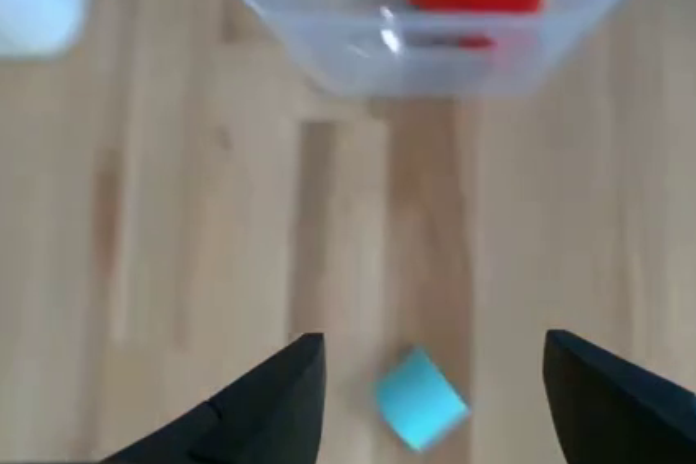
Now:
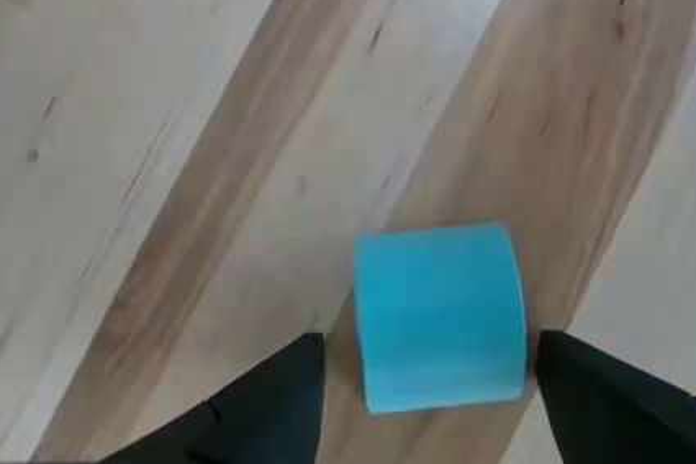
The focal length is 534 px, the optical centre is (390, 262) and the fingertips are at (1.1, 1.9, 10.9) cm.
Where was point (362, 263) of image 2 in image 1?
[382, 390]
